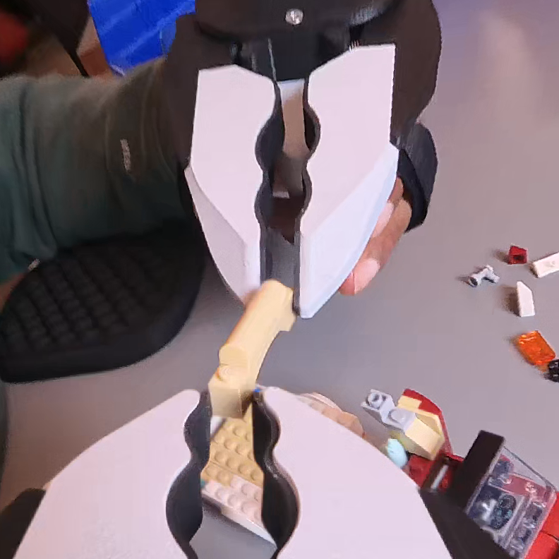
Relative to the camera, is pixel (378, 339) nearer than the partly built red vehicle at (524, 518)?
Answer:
Nope
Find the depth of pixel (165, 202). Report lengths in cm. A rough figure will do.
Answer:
Roughly 42 centimeters
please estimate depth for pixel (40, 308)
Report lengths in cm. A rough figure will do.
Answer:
Roughly 43 centimeters
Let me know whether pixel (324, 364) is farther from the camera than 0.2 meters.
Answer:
Yep
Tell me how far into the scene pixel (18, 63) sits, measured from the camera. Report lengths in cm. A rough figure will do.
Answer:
Roughly 422 centimeters
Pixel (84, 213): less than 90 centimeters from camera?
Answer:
Yep
